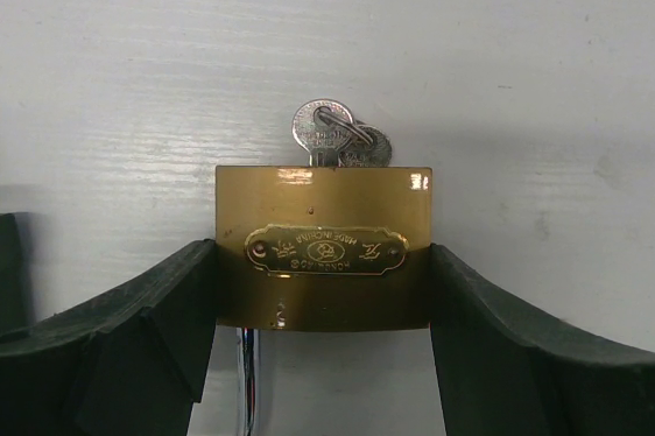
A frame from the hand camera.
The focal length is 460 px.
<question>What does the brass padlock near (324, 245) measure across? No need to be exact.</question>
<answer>6 cm</answer>
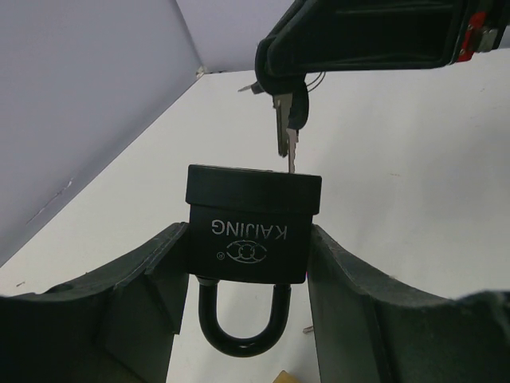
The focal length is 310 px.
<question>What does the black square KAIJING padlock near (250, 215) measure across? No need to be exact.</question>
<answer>5 cm</answer>
